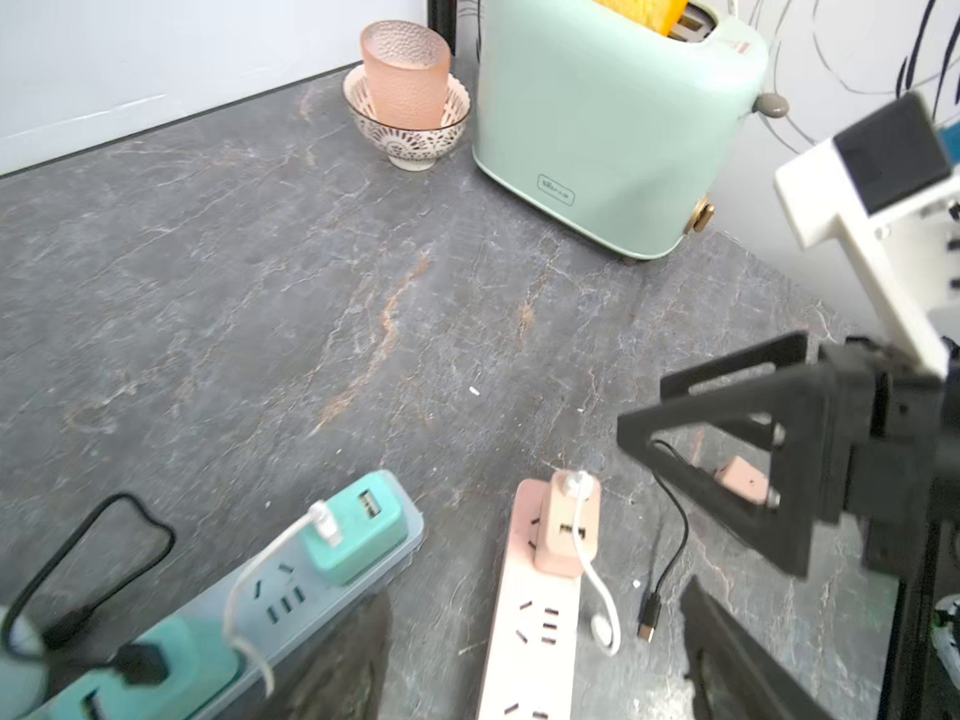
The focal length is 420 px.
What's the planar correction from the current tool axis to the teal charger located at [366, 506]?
76 millimeters to the left, 48 millimeters down
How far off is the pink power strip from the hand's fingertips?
144 millimeters
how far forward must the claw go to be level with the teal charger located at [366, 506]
81 millimeters
